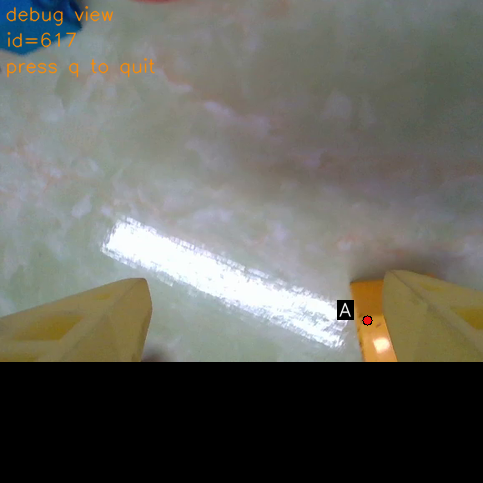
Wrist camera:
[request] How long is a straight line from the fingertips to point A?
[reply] Around 6.0cm
